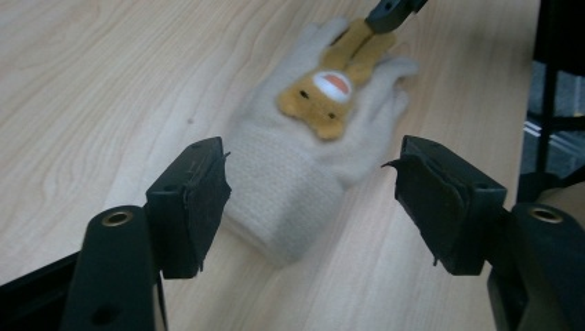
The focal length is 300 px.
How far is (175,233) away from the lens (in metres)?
0.075

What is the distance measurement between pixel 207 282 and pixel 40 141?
136 mm

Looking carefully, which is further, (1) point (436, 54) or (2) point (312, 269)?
(1) point (436, 54)

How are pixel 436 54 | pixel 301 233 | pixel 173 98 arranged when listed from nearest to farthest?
pixel 301 233 → pixel 173 98 → pixel 436 54

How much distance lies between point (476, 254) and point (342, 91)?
10.7 centimetres

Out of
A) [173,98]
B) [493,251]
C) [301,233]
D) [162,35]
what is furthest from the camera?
[162,35]

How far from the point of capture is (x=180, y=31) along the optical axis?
0.238m

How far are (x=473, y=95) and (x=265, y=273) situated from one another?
229mm

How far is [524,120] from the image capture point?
0.836 feet

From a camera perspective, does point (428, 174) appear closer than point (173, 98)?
Yes

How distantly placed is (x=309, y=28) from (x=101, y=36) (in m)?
0.161

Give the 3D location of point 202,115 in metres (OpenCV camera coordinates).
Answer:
(-0.062, -0.035, 0.208)

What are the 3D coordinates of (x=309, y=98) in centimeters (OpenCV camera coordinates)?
(1.0, -3.6, 16.1)

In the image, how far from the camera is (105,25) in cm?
23.0

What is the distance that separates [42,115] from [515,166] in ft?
1.117

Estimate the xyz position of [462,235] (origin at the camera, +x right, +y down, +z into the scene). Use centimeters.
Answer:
(4.4, 1.8, 7.6)

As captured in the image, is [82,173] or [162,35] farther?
[162,35]

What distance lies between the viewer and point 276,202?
0.151 metres

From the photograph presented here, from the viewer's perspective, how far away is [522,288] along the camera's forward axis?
2.59 inches

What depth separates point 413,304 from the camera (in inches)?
6.89

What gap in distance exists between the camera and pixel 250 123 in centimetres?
16.6

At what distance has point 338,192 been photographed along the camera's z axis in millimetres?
165

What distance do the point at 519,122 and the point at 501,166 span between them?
0.055 meters
